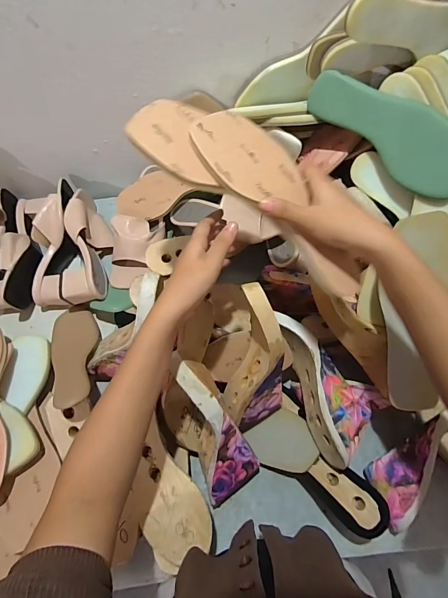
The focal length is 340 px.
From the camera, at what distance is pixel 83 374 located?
52.3 cm

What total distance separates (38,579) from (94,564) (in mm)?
39

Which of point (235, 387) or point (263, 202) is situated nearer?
point (263, 202)

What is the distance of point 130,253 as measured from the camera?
62.3cm

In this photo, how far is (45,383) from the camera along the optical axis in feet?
1.868

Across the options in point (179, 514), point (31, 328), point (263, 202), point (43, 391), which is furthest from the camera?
point (31, 328)

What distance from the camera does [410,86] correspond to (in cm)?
43.2

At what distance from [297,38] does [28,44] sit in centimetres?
36.2

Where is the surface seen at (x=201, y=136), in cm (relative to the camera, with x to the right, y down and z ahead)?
(-2.4, -16.7, 35.5)

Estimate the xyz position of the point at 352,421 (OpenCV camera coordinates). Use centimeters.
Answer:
(17.3, 16.5, 46.2)

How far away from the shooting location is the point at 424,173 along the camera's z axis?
0.434 metres

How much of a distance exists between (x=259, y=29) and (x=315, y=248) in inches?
13.24

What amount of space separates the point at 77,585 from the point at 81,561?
1.7 centimetres

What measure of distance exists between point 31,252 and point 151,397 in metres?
0.428

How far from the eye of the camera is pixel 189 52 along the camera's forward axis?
486 mm

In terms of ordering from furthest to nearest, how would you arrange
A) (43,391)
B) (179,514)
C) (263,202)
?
(43,391) > (179,514) > (263,202)

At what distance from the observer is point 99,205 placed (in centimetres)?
73.8

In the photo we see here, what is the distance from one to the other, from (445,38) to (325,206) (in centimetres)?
33.0

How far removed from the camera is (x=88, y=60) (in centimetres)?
48.3

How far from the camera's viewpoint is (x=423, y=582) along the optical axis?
104.0cm

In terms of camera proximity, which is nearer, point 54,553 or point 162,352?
point 54,553

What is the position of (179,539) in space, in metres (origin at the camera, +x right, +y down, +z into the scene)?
(-0.053, 0.290, 0.417)

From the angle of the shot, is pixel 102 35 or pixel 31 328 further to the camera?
pixel 31 328
